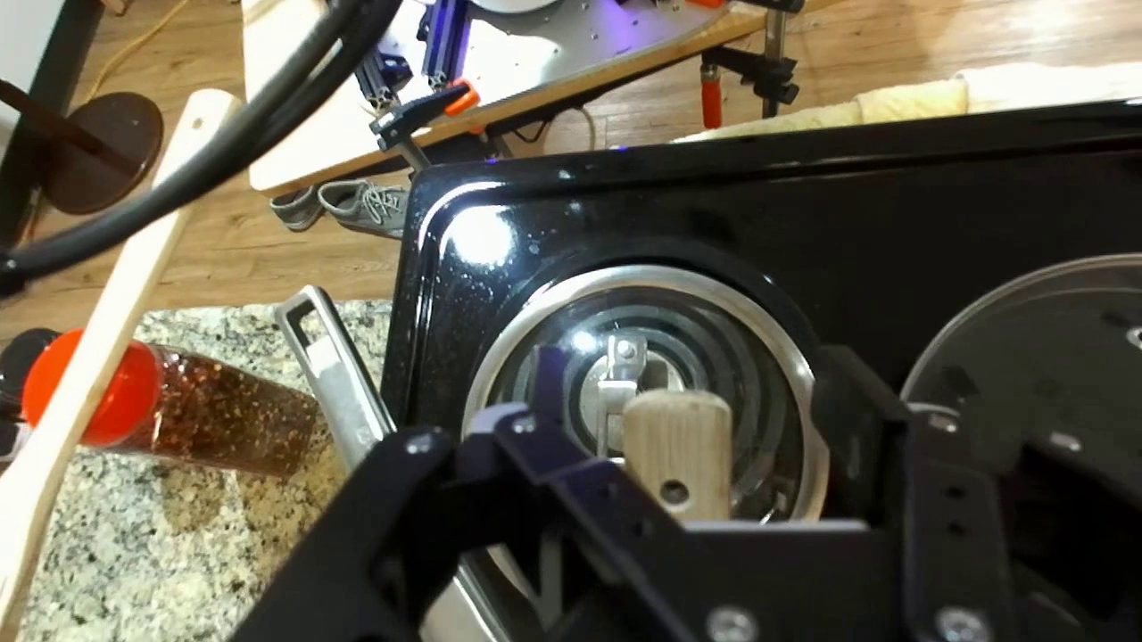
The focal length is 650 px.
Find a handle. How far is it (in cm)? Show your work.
Location: (326, 355)
Endpoints: (312, 386), (361, 361)
Apparent size = √((361 − 312)² + (386 − 361)²) = 55 px
True size ≈ 2.1 cm
Distance from the camera = focal length × true size / apparent size = 650 × 2.1 / 55 = 24.8 cm
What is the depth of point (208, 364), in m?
0.354
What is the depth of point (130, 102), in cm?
181.2
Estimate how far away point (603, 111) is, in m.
1.463
